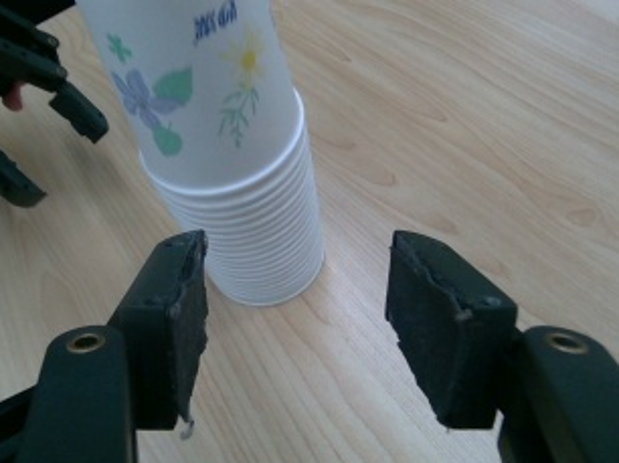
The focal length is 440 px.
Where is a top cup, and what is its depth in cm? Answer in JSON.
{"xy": [189, 53], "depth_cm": 12.7}
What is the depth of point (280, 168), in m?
0.169
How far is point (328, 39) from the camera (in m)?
0.375
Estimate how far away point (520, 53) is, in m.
0.324
